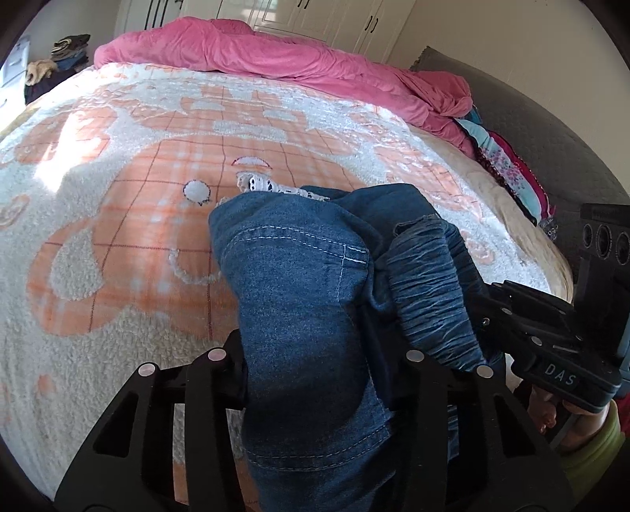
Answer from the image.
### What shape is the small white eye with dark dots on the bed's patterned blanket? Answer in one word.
Round

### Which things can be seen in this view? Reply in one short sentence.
There is a blue denim garment, a black gripper, a bed with a patterned blanket, bunched pink fabric, a grey headboard, white cabinets, a pile of folded clothes and part of a person's hand.

### Which is more close to camera, the spot at (x=207, y=263) or the pink duvet at (x=275, y=51)? Tell me briefly.
The closer one is the spot at (x=207, y=263).

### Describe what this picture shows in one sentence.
A black gripper holds a bundled blue denim garment over a bed covered with an orange-and-white patterned blanket, with pink fabric bunched at the far side and white cabinets behind.

